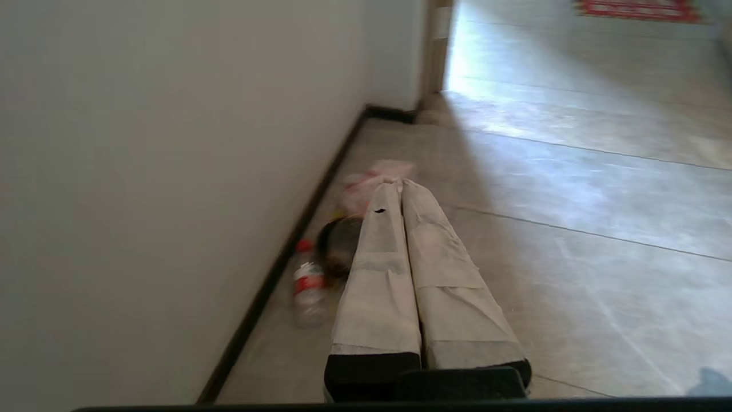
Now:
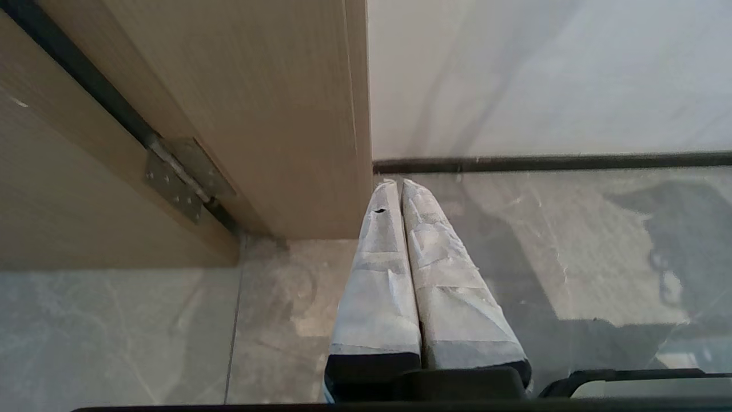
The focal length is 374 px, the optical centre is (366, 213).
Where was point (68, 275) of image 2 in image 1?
out of view
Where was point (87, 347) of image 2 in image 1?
out of view
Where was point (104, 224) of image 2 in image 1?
out of view
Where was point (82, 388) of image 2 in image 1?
out of view
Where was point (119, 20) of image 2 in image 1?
out of view
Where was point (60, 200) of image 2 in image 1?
out of view
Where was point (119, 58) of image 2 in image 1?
out of view
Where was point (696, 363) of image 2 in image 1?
out of view
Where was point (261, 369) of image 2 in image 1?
out of view
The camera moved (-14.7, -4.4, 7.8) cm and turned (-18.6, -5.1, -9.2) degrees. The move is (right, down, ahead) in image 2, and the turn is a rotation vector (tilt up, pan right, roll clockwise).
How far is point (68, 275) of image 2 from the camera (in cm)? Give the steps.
Match in image 1: out of view, so can't triangulate
Depth ≈ 72.3 cm
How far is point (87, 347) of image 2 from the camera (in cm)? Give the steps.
Match in image 1: out of view, so can't triangulate
Depth ≈ 67.3 cm
